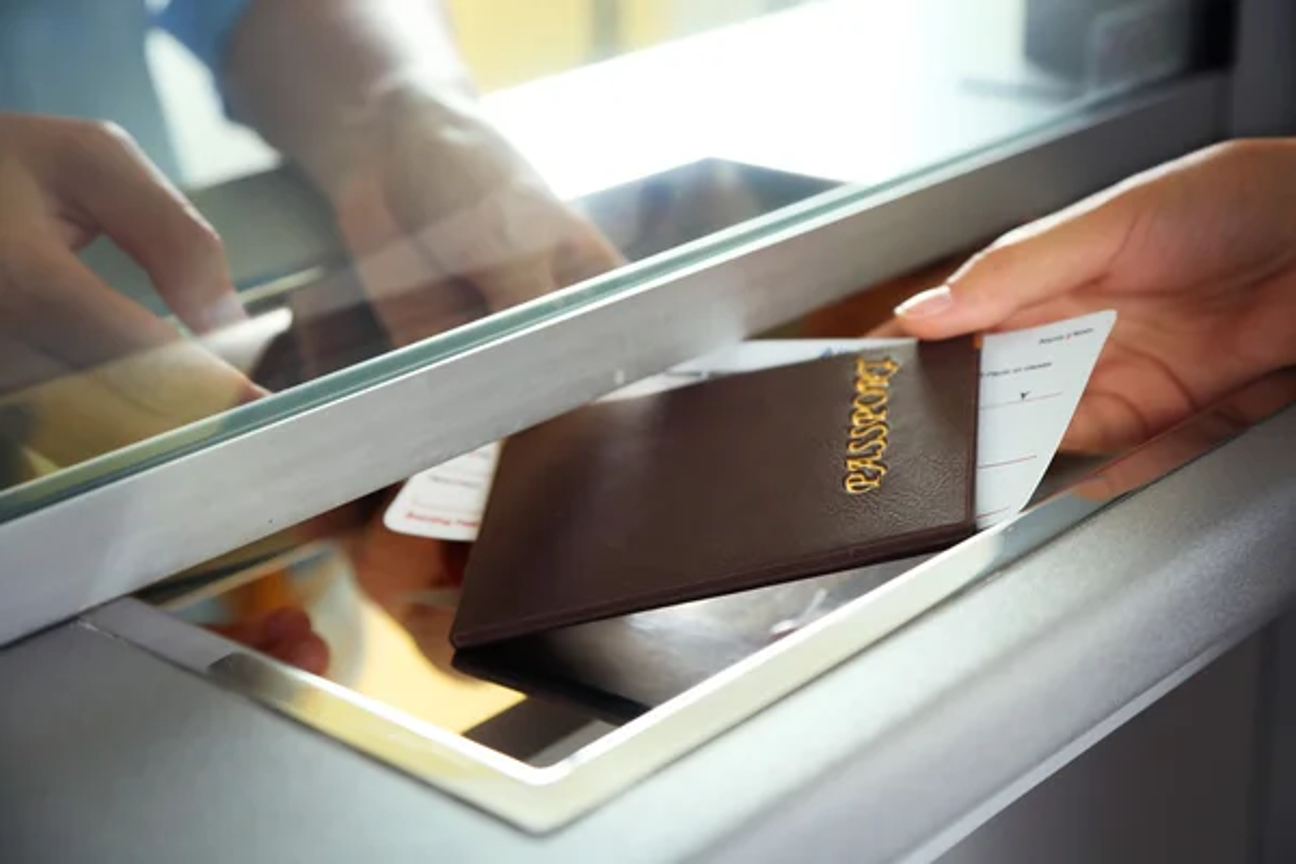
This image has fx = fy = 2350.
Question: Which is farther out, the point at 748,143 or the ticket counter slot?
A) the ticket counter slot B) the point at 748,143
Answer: B

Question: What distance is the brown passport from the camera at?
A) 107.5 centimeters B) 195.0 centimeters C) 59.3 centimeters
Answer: C

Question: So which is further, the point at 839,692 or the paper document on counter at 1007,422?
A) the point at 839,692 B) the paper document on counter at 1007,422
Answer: B

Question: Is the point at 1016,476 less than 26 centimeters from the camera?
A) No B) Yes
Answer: A

